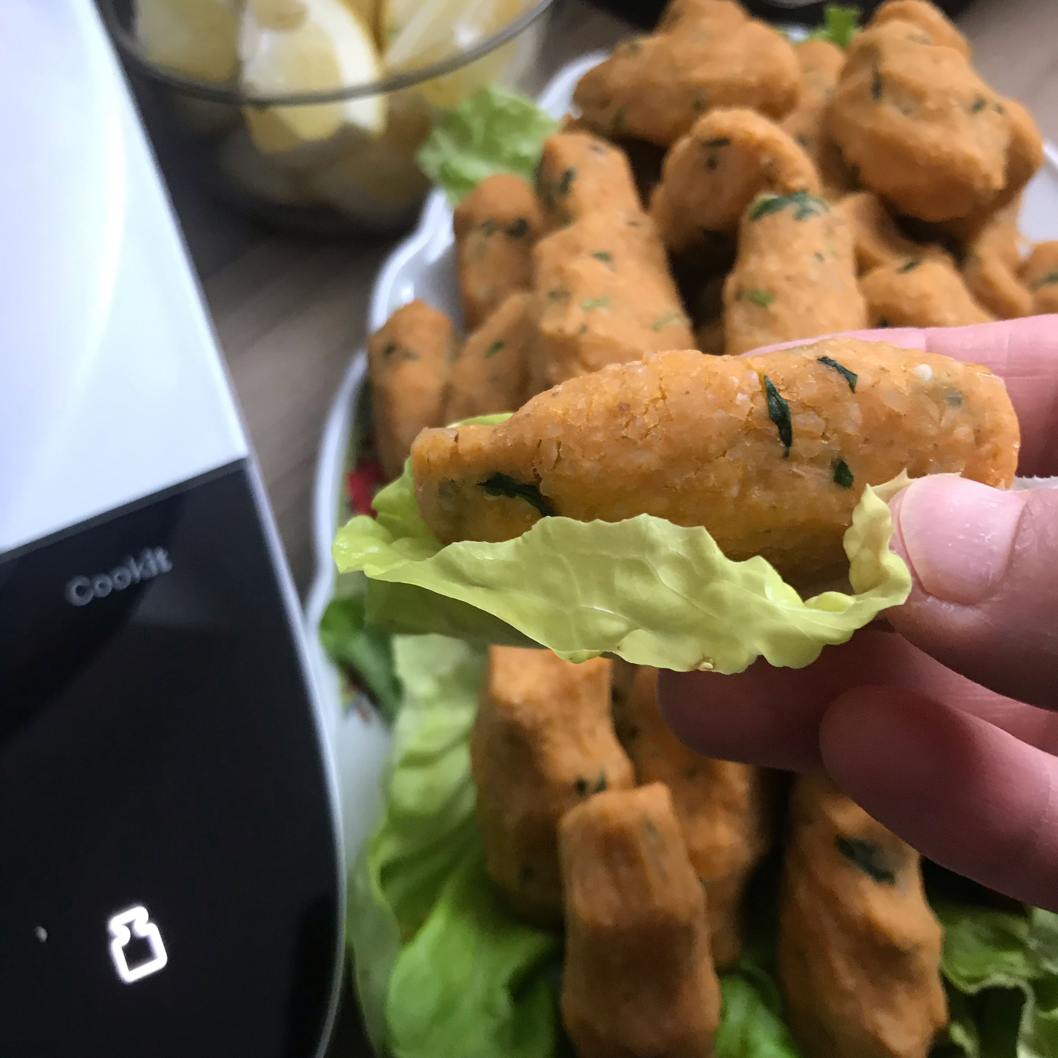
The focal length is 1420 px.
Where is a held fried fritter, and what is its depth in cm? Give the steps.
Pixel: (725, 444)
Opposite edges: (416, 478), (1012, 415)
Size in the image = √((1012 − 416)² + (478 − 415)²) = 599 px
True size ≈ 7.0 cm
Depth = focal length × true size ÷ size in the image = 1420 × 7.0 ÷ 599 = 16.6 cm
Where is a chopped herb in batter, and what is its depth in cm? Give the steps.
Pixel: (793, 200)
Opposite edges: (750, 208), (826, 204)
Size in the image = √((826 − 750)² + (208 − 204)²) = 76 px
True size ≈ 1.5 cm
Depth = focal length × true size ÷ size in the image = 1420 × 1.5 ÷ 76 = 28.0 cm
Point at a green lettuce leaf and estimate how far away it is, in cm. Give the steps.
Pixel: (616, 585)
Opposite edges: (341, 568), (899, 602)
Size in the image = √((899 − 341)² + (602 − 568)²) = 559 px
True size ≈ 6.5 cm
Depth = focal length × true size ÷ size in the image = 1420 × 6.5 ÷ 559 = 16.5 cm
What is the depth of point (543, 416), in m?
0.168
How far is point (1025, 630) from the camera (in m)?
0.161
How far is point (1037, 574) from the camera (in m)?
0.158
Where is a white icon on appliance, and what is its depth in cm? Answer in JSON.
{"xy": [126, 934], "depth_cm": 20.2}
